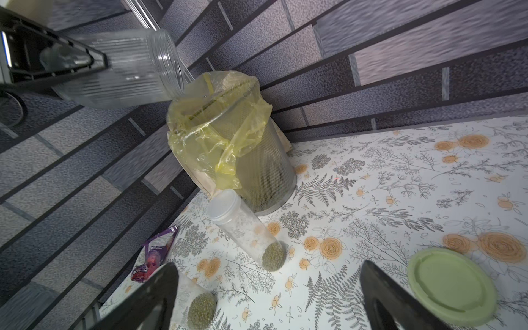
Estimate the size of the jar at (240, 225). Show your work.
Physical span ~ 18.5 cm
Opposite edges: (215, 196), (278, 269)
Span in the image = sqrt((278 - 215)**2 + (269 - 196)**2) = 96 px
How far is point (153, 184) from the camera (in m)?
0.71
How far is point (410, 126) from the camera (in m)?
0.47
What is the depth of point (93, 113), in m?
0.58
